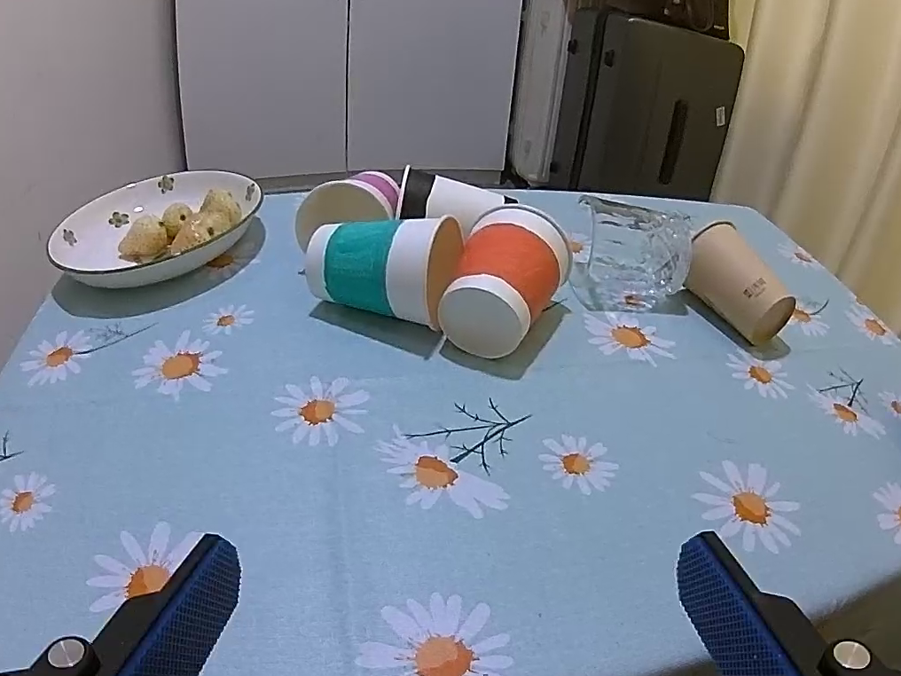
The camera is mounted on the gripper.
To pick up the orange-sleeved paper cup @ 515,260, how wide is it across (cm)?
Just about 6.1 cm.
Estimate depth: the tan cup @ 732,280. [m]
Roughly 0.375 m.
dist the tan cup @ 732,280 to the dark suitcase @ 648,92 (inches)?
37.4 in
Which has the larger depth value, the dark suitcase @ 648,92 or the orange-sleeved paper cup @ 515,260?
The dark suitcase is farther.
